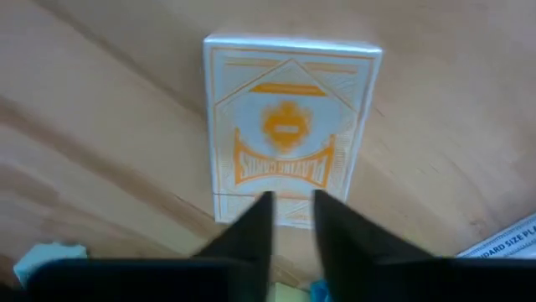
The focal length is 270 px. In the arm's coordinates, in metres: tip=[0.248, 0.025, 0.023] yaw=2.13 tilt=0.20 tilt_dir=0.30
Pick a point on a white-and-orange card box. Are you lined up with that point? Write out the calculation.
White-and-orange card box: at (289, 85)
Spot straight below the gripper: (294, 174)
Error right in the picture ≈ -0.004 m
Error up in the picture ≈ 0.041 m
Picture right, in the arm's axes = (cos(yaw), sin(yaw)) = (cos(2.13), sin(2.13)) = (-0.531, 0.848)
Picture up, in the arm's axes = (-sin(yaw), cos(yaw)) = (-0.848, -0.531)
Move = error right * picture right + error up * picture up = -0.004 * (-0.531, 0.848) + 0.041 * (-0.848, -0.531) = (-0.033, -0.025) m
Goal = tip + move = (0.248, 0.025) + (-0.033, -0.025) = (0.215, 0.000) m
Distance to move = sqrt((-0.033)^2 + (-0.025)^2) = 0.041 m
Lined up (within 0.02 m)? 0.041 >= 0.02, so no
